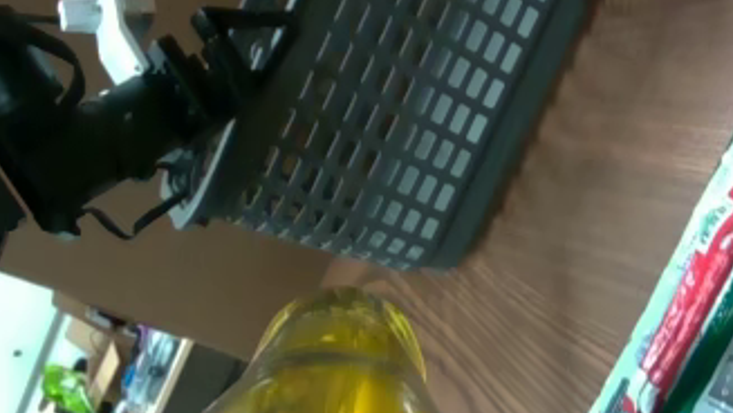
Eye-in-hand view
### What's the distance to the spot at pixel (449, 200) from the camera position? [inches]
approx. 28.4 in

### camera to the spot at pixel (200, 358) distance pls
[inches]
approx. 81.3 in

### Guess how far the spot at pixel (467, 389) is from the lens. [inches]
approx. 25.6 in

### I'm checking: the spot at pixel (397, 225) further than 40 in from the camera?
no

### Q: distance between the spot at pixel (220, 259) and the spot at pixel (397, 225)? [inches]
approx. 13.3 in

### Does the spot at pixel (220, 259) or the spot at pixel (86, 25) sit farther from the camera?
the spot at pixel (220, 259)

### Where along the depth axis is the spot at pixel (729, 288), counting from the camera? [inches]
approx. 16.7 in

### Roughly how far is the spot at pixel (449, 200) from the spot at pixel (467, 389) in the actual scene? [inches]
approx. 7.2 in

